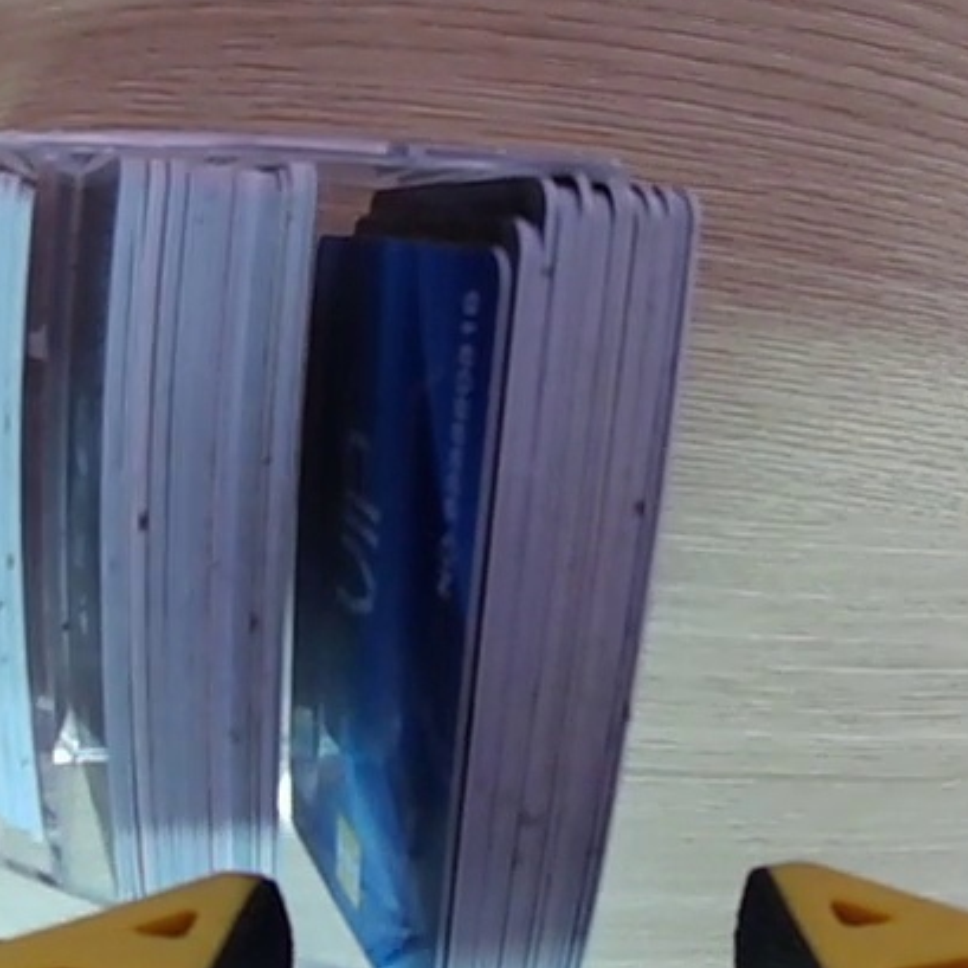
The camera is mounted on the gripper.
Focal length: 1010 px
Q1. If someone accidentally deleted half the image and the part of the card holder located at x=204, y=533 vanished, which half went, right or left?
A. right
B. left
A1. B

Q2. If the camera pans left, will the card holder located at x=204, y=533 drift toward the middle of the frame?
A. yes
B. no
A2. A

